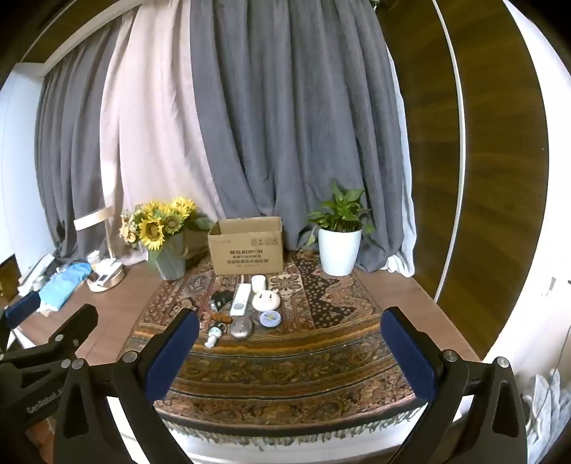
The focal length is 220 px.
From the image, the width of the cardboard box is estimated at 0.230 meters.
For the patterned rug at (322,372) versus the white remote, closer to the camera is the patterned rug.
